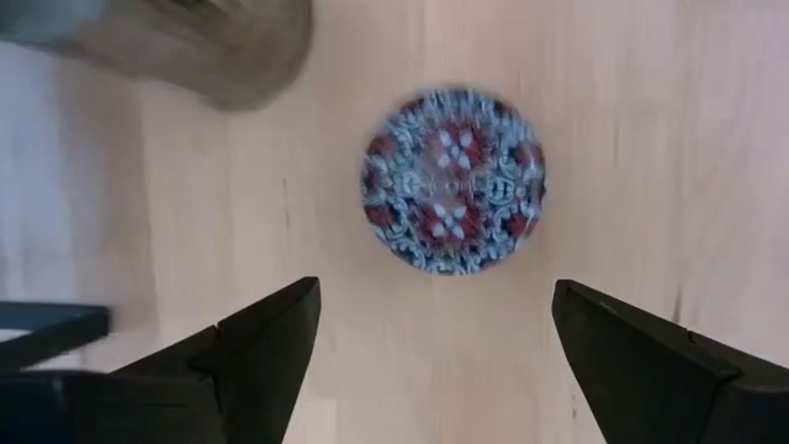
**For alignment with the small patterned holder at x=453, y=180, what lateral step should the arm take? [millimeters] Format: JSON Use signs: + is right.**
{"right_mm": 8}

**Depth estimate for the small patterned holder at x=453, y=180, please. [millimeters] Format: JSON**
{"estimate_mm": 130}

